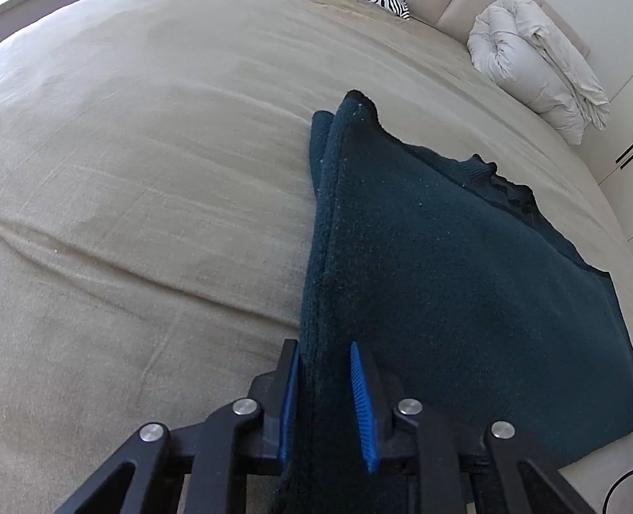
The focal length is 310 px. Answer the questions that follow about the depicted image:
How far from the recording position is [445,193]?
0.21m

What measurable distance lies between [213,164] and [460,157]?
268 mm

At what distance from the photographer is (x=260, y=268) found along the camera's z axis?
13.7 centimetres

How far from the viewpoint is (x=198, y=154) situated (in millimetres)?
159

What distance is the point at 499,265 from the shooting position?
7.46 inches

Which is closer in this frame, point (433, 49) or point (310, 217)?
point (310, 217)

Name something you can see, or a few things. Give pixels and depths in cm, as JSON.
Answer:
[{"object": "beige bed", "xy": [119, 199], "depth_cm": 12.6}, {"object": "dark teal sweater", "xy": [450, 300], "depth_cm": 15.7}, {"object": "rolled white duvet", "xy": [535, 63], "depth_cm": 76.6}]

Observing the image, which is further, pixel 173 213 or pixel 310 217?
pixel 310 217

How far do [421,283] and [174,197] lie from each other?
0.13 m

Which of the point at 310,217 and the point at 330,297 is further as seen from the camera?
the point at 310,217

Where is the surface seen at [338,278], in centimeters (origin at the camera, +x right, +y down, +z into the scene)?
(1.0, 0.9, 13.6)

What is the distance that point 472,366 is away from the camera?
141 millimetres

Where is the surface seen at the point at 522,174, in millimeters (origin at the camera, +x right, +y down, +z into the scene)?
(320, -132, 395)

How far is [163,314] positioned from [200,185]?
0.07 metres

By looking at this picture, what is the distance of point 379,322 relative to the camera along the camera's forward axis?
135mm

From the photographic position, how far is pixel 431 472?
51mm

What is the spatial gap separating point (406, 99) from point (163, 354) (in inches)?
14.75

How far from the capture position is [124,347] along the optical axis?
3.79 inches
